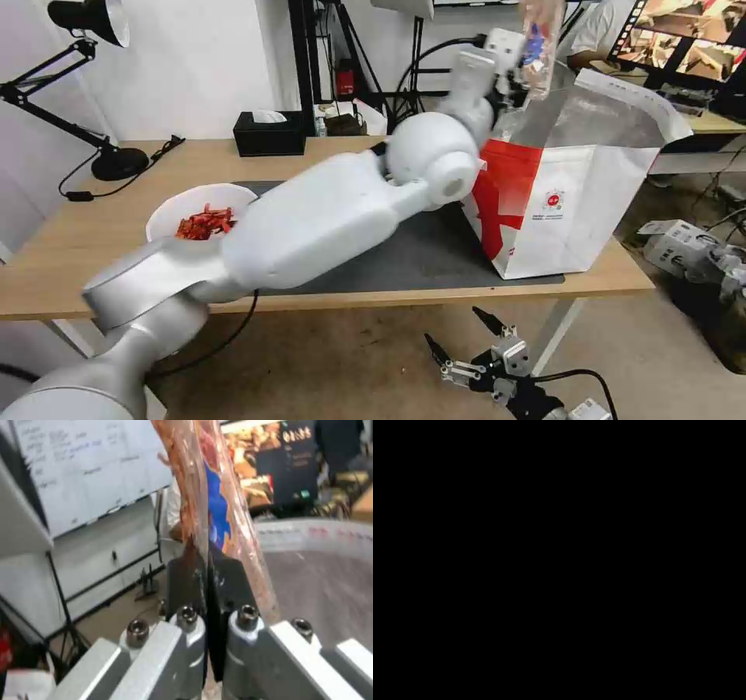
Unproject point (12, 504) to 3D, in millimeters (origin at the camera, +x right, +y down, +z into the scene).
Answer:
(-924, -221, 1265)

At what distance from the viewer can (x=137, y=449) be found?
9.455 ft

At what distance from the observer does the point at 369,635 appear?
263mm

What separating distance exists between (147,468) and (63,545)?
118.7 cm

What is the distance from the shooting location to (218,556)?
0.423 feet

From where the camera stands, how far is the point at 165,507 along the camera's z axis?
204.1cm

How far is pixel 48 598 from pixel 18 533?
4.417ft

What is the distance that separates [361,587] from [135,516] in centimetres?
301.9

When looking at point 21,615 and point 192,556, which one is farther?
point 21,615

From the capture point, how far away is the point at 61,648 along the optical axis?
2485mm

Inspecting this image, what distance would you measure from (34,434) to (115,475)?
83.8 cm

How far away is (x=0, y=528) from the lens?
4.495 ft

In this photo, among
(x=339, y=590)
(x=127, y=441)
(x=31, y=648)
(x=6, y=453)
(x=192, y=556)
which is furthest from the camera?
(x=127, y=441)

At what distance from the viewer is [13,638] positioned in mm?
2240

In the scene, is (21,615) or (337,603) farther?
(21,615)

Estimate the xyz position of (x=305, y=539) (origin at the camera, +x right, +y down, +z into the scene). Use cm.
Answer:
(14.7, -1.9, 31.0)

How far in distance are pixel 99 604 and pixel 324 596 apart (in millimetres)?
2946

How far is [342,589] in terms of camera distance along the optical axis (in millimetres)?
290

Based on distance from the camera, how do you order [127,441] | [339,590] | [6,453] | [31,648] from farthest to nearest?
[127,441] → [31,648] → [6,453] → [339,590]

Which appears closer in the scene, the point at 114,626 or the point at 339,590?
the point at 339,590

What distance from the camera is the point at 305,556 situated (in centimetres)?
31.4

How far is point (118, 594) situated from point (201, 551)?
3.100 m

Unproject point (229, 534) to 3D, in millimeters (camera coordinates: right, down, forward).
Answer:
(27, -12, 156)
